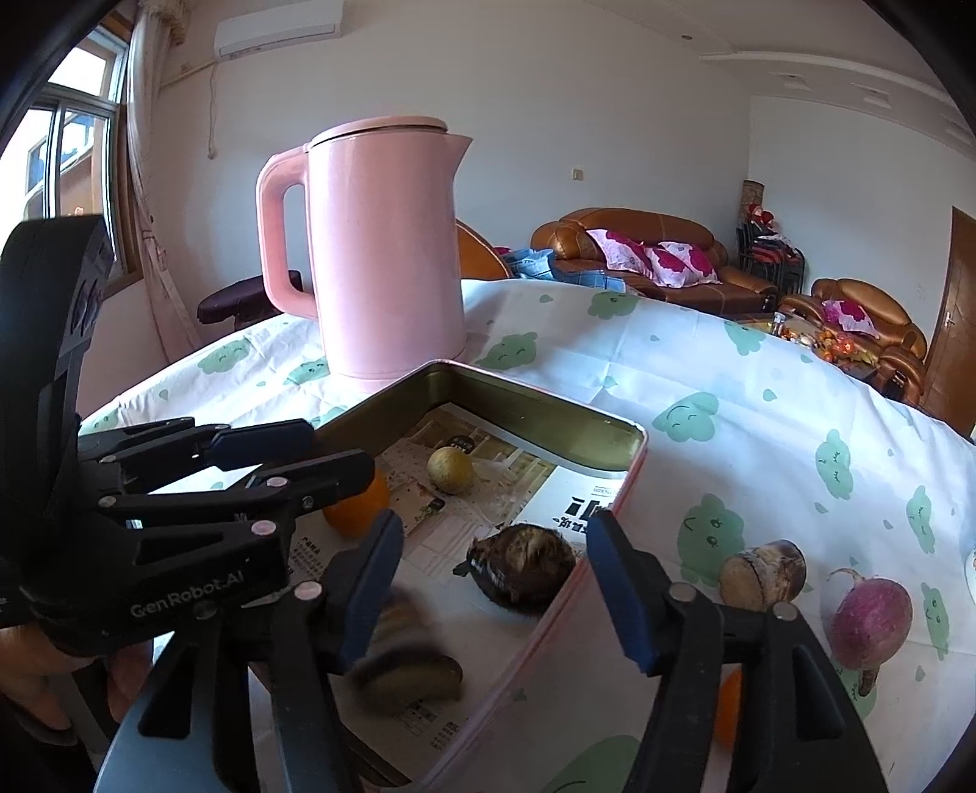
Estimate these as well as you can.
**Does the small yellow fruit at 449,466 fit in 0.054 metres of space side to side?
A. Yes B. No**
A

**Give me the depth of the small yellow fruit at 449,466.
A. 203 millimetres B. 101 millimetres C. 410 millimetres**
A

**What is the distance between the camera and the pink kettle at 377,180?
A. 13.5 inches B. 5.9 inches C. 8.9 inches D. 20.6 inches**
C

